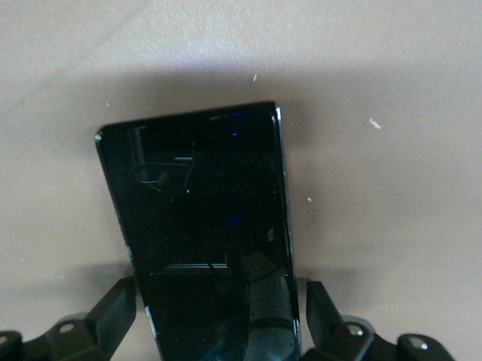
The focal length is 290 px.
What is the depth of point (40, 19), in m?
0.106
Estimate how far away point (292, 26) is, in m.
0.107
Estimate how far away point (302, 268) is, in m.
0.143
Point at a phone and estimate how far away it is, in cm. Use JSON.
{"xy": [196, 180], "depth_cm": 11.4}
